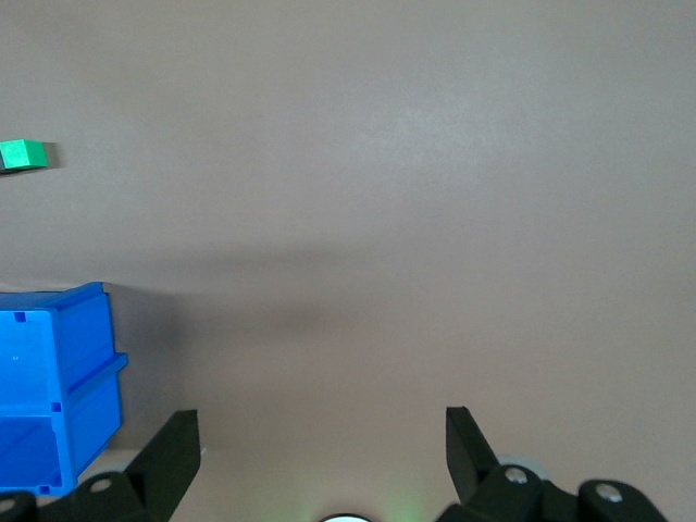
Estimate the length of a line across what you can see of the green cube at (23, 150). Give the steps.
True size ≈ 3.9 cm
Edge pixels: (23, 139), (23, 169)
Size in the image = 169 - 139 = 30 px
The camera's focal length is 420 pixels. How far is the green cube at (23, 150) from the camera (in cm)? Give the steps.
Distance = focal length * true size / size in the image = 420 * 3.9 / 30 = 54.6 cm
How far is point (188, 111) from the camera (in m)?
0.587
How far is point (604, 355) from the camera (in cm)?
63.3
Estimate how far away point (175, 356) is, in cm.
66.1
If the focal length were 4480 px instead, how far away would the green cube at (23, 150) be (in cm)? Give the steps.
Distance = focal length * true size / size in the image = 4480 * 3.9 / 30 = 582.4 cm
